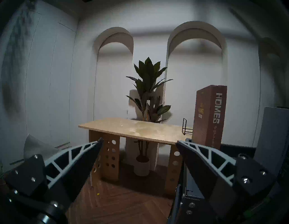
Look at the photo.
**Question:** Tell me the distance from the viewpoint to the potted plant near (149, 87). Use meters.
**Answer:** 1.362

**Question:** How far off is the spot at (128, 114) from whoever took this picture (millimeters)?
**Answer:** 1653

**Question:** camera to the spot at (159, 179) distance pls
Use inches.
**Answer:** 54.5

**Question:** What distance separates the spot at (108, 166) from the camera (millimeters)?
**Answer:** 1298

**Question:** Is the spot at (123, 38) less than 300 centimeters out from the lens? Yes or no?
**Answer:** yes

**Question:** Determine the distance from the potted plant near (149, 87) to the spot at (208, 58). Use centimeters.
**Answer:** 97.7

